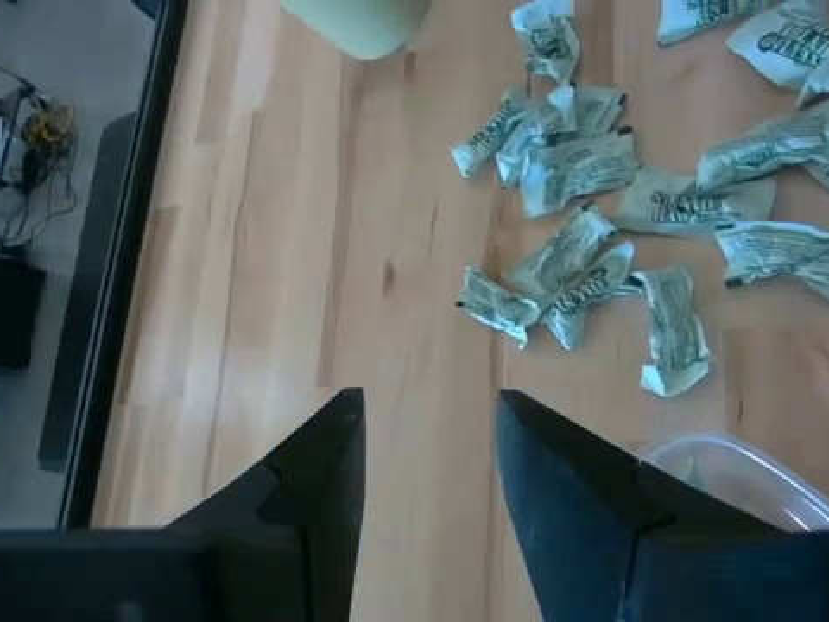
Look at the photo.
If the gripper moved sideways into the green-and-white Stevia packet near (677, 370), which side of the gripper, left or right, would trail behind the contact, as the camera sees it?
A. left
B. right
A.
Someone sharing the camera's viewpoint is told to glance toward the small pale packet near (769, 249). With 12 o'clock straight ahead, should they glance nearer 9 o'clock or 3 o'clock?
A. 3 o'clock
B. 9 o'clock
A.
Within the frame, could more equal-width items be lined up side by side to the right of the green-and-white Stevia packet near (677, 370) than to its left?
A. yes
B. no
B.
